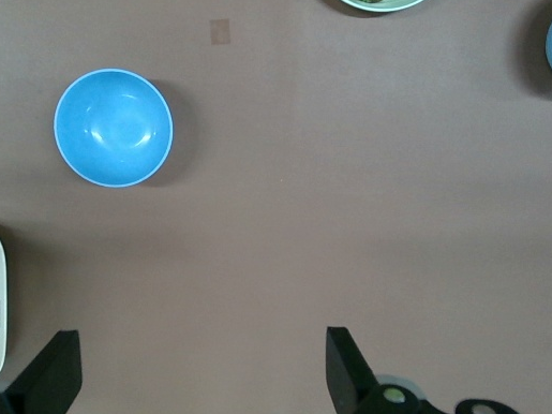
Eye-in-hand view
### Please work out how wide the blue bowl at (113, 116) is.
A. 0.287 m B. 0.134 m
B

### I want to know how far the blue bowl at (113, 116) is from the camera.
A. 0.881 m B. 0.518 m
B

